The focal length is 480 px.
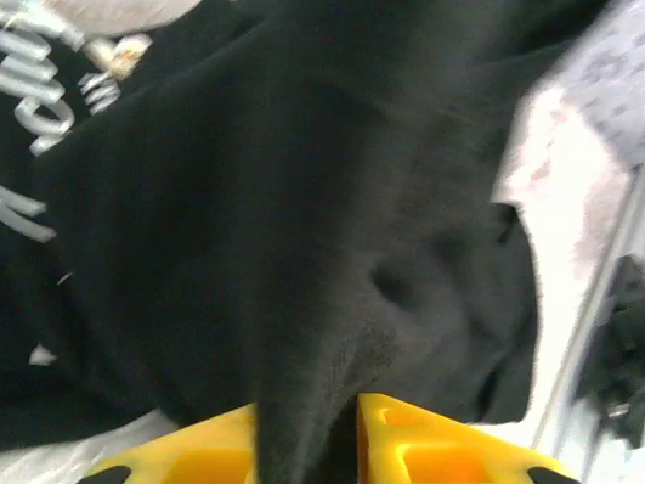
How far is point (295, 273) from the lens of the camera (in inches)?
2.59

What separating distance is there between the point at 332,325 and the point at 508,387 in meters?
0.273

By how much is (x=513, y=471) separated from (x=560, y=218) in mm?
454

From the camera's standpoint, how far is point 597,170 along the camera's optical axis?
0.545 meters

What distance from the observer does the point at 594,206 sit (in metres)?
0.510

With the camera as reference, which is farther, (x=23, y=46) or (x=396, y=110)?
(x=23, y=46)

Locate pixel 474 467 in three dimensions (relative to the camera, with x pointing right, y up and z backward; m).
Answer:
(0.022, -0.032, -0.068)

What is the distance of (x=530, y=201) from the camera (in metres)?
0.448

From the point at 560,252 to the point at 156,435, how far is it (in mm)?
380

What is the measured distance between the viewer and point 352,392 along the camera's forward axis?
87mm

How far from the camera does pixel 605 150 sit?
22.91 inches

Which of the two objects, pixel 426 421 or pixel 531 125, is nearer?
pixel 426 421

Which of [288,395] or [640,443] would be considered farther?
[640,443]

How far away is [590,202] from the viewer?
50.8 cm

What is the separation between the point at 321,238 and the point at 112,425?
17.7cm

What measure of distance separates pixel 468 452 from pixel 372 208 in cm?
3.9

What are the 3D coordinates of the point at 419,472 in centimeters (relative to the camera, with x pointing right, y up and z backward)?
(1.4, -3.4, -7.0)

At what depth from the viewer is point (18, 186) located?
0.619 feet

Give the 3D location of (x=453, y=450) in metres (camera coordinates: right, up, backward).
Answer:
(0.019, -0.031, -0.070)

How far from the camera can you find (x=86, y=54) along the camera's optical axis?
8.21 inches

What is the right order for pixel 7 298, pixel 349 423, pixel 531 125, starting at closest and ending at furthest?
pixel 349 423, pixel 7 298, pixel 531 125

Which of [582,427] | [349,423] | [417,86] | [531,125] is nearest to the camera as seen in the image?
[417,86]

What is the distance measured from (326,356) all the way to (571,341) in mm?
391
